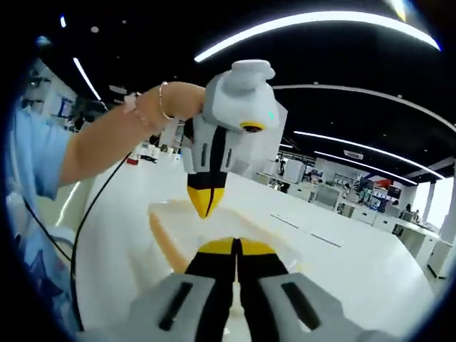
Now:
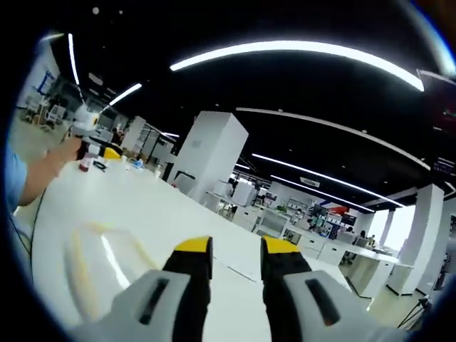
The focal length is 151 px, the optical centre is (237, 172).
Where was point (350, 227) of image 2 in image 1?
[396, 201]
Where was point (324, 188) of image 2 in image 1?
[368, 160]
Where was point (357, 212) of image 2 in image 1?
[401, 185]
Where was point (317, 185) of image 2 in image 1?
[361, 158]
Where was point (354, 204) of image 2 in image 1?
[398, 176]
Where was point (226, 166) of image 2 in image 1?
[271, 146]
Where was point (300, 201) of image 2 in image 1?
[345, 176]
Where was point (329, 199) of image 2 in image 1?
[373, 172]
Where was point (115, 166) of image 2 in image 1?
[163, 157]
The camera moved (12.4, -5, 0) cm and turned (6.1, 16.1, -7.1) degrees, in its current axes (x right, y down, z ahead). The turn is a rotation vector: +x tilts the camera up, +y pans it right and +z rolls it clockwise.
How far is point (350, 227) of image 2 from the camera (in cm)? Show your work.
Same point in image 1: (396, 201)
Lens distortion: too large to triangulate
Depth by eye ~ 341.8 cm
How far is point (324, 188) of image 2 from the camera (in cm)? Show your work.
Same point in image 1: (368, 160)
Lens distortion: too large to triangulate
Depth by eye ~ 430.1 cm
